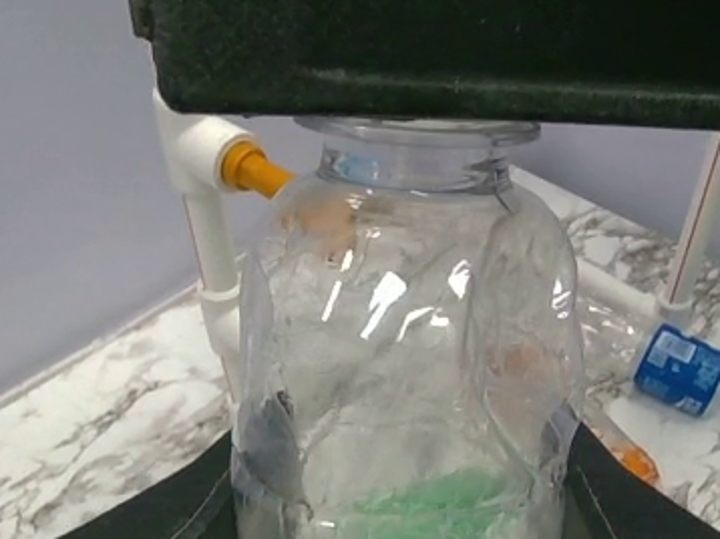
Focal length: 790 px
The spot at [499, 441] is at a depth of 92 mm.
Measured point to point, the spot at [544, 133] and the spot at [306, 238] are 961 mm apart.
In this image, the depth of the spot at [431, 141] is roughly 94 mm.
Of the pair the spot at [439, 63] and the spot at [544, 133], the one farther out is the spot at [544, 133].
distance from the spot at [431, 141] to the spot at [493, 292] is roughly 19 mm
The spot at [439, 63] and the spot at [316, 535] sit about 56 mm from each other.
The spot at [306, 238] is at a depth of 95 mm.
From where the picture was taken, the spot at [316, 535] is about 95 mm away.
